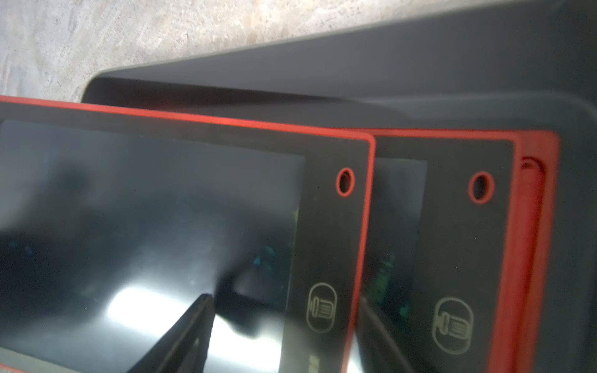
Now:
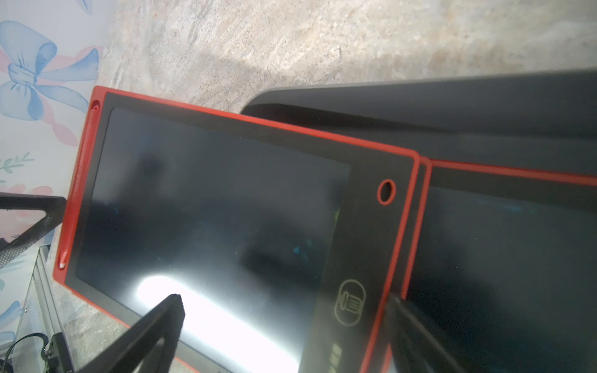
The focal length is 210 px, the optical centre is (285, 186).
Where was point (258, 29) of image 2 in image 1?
[126, 16]
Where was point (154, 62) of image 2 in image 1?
[40, 52]
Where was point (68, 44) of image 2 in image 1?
out of view
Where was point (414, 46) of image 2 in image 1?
[236, 30]
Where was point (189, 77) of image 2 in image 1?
[73, 67]
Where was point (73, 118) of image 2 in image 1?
out of view
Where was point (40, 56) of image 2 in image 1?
out of view
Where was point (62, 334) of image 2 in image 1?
out of view
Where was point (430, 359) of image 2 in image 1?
on the gripper
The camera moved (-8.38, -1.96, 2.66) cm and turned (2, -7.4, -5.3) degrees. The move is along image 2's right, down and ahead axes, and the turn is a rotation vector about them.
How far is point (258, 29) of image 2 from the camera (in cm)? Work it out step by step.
Same point in image 1: (126, 16)
Lens distortion: small, but non-square pixels can throw off triangulation
Estimated depth ≈ 19.1 cm
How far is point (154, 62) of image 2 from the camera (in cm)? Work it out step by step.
Same point in image 1: (40, 52)
Lens distortion: small, but non-square pixels can throw off triangulation
Estimated depth ≈ 28.2 cm
